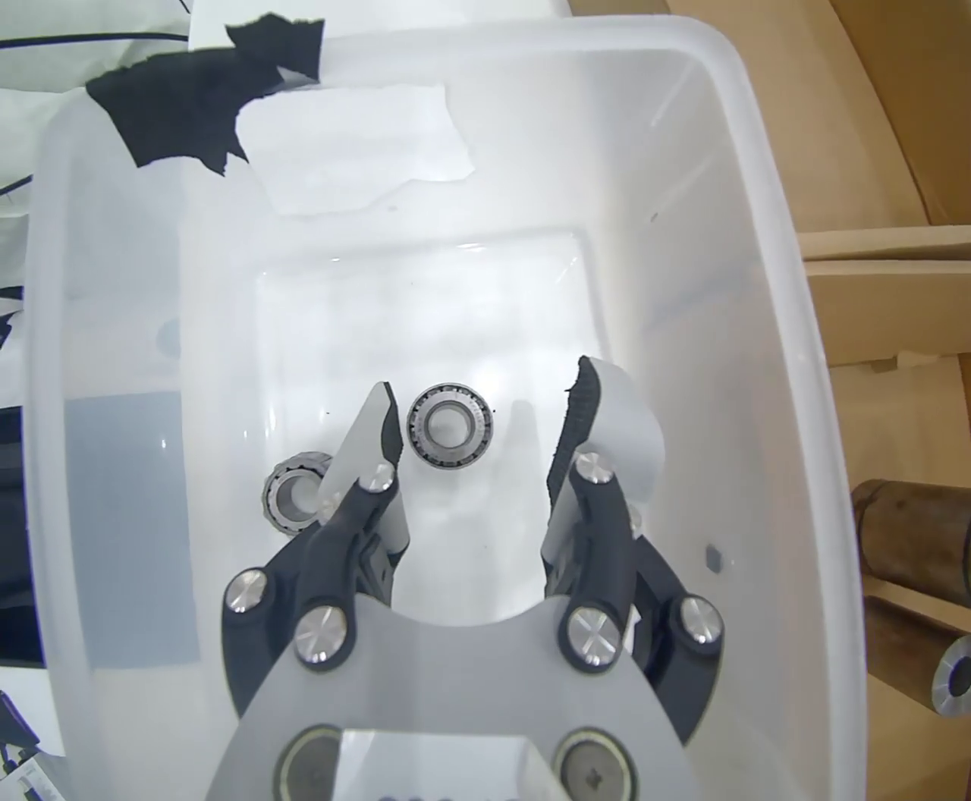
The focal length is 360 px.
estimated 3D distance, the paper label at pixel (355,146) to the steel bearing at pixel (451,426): 11.5 cm
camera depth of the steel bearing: 17.1 cm
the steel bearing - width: 3.9 cm
